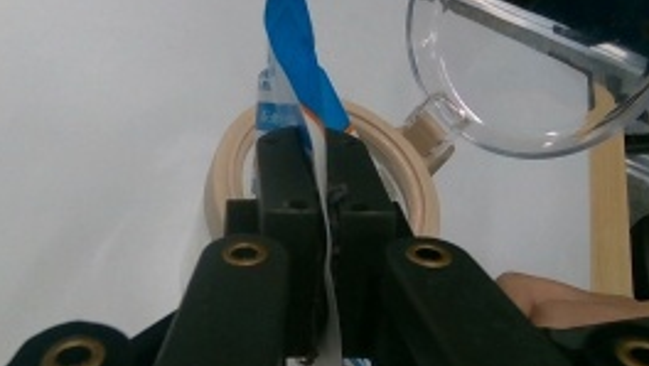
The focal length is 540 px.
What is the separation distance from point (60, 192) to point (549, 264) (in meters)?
0.267

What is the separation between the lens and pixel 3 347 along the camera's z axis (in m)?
0.201

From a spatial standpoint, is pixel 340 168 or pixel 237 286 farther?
pixel 340 168

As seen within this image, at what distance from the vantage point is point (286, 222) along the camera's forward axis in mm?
87

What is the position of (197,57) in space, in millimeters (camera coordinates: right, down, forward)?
(-75, -74, 309)

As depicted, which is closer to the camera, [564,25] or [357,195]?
[357,195]

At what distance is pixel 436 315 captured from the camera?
67 mm

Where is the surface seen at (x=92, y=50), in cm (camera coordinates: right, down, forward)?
(-13.0, -7.4, 28.7)

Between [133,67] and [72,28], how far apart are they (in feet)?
0.141

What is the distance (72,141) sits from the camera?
255 mm

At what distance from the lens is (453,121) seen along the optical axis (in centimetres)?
19.3

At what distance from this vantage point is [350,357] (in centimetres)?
8.9

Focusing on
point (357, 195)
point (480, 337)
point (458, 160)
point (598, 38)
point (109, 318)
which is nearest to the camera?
point (480, 337)

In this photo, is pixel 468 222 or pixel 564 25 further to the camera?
pixel 468 222

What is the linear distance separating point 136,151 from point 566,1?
19.8 cm

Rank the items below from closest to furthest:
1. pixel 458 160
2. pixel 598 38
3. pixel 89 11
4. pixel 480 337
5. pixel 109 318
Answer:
1. pixel 480 337
2. pixel 598 38
3. pixel 109 318
4. pixel 89 11
5. pixel 458 160

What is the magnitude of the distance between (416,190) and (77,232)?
15.2 cm

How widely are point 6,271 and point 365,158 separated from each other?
0.603 feet

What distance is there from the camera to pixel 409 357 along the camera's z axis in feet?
0.242

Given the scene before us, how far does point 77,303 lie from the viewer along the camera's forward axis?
21.9 centimetres

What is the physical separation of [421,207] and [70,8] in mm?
237

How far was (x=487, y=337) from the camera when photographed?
0.063 metres

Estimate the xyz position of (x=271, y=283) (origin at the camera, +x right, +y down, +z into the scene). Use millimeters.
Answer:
(-7, 14, 72)
